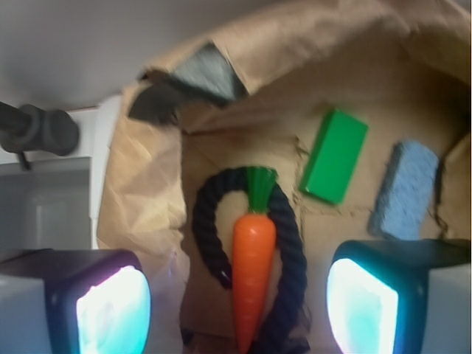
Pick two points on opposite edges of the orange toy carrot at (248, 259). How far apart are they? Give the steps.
True span ~ 2.6 cm
Opposite edges: (233, 259), (272, 261)
Span in pixels = sqrt((272 - 233)**2 + (261 - 259)**2) = 39 px
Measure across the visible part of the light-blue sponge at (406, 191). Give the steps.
True span ~ 3.2 cm
Opposite edges: (382, 183), (431, 200)
Span in pixels = sqrt((431 - 382)**2 + (200 - 183)**2) = 52 px
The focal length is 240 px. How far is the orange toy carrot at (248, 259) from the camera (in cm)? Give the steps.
Distance from the camera = focal length * true span / span in pixels = 240 * 2.6 / 39 = 16.0 cm
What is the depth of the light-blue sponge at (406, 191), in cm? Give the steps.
Distance from the camera = focal length * true span / span in pixels = 240 * 3.2 / 52 = 14.8 cm
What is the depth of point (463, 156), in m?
0.16
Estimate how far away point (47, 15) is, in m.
0.13
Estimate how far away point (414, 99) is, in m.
0.17
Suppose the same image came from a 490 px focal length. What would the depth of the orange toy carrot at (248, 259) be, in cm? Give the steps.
Distance from the camera = focal length * true span / span in pixels = 490 * 2.6 / 39 = 32.7 cm
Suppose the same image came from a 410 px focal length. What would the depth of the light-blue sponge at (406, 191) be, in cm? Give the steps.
Distance from the camera = focal length * true span / span in pixels = 410 * 3.2 / 52 = 25.2 cm
